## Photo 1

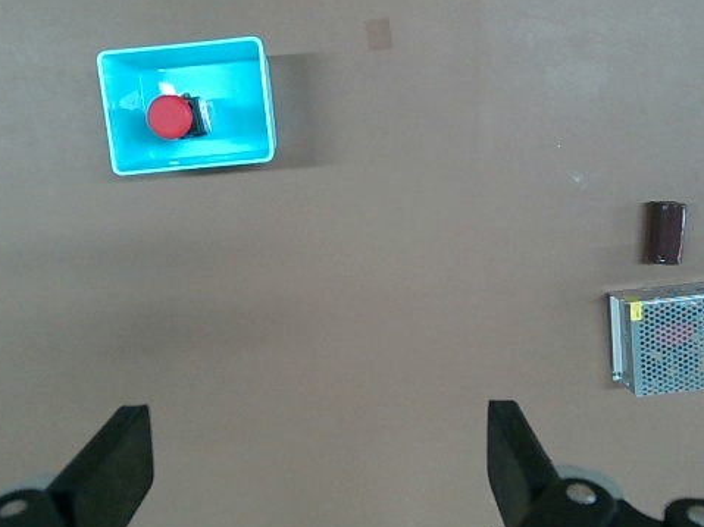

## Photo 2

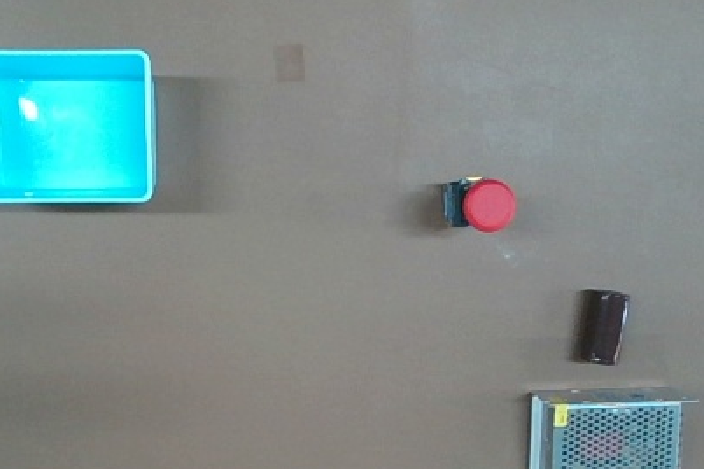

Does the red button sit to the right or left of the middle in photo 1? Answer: Left
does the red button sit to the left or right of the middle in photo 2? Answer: Right
